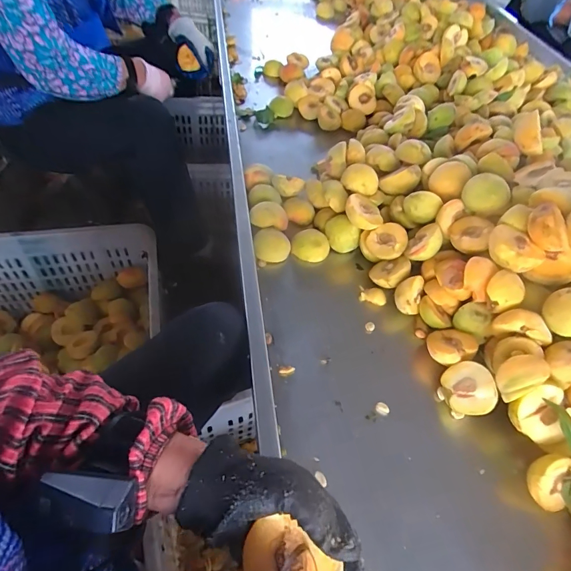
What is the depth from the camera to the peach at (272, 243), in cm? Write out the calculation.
Edge pixels: (253, 246), (290, 246)
True size across the line of sight ≈ 6.0 cm
Apparent size = 290 − 253 = 37 px
Focal length ≈ 370 px
Distance = focal length × true size ÷ apparent size = 370 × 6.0 ÷ 37 = 60.0 cm
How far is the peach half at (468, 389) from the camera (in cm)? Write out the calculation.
Edge pixels: (438, 391), (497, 391)
True size across the line of sight ≈ 7.5 cm
Apparent size = 497 − 438 = 59 px
Distance = focal length × true size ÷ apparent size = 370 × 7.5 ÷ 59 = 47.0 cm
